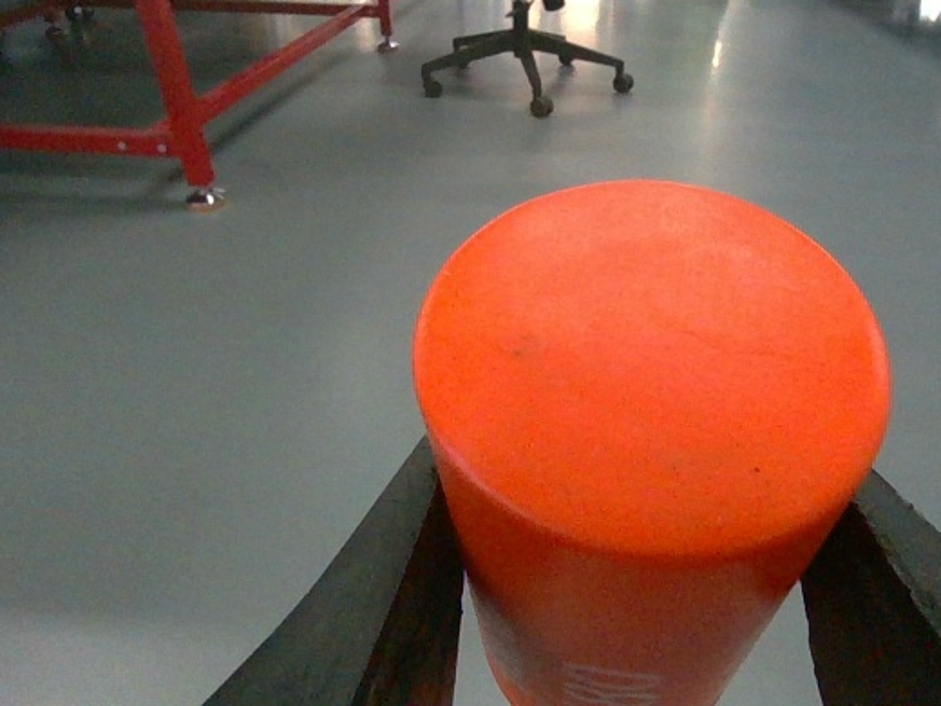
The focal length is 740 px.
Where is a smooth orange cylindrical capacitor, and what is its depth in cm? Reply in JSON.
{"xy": [654, 382], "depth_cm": 6.6}
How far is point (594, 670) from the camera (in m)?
0.078
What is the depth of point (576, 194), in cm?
8.1
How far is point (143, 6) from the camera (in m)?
1.293
